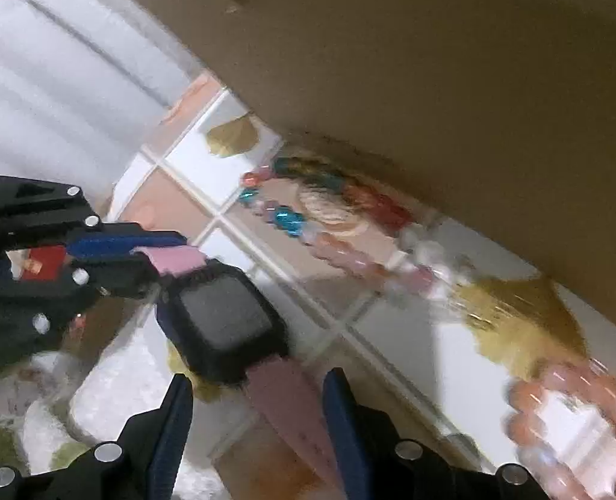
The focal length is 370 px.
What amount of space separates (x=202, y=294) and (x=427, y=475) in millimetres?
110

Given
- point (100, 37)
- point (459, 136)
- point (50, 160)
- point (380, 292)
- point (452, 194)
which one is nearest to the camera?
point (459, 136)

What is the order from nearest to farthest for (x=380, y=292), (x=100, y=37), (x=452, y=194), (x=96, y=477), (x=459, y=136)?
(x=96, y=477) → (x=459, y=136) → (x=452, y=194) → (x=380, y=292) → (x=100, y=37)

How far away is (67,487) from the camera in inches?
2.10

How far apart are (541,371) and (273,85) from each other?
0.15 m

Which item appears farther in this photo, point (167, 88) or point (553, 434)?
point (167, 88)

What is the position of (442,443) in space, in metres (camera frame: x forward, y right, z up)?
(0.112, 0.050, -0.065)

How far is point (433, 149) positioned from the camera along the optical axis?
0.11m

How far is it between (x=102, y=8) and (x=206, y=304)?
3.856 feet

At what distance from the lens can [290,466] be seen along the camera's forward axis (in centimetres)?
13.1

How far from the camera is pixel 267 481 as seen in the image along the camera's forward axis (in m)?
0.13

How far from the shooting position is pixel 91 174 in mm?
1145

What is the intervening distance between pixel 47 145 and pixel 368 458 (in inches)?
52.10

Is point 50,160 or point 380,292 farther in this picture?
point 50,160

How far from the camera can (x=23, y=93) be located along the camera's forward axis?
2.720ft

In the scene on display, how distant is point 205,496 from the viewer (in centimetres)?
14.1

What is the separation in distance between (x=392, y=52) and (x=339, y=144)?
0.275 ft

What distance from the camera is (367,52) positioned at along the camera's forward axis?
8.2 cm

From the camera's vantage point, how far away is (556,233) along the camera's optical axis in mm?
94

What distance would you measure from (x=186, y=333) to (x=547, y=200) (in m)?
0.13

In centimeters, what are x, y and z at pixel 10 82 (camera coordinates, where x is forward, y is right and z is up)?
(77.8, -87.0, 56.0)

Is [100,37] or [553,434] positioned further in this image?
[100,37]

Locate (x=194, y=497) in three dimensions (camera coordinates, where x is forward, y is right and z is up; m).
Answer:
(0.143, -0.052, -0.118)
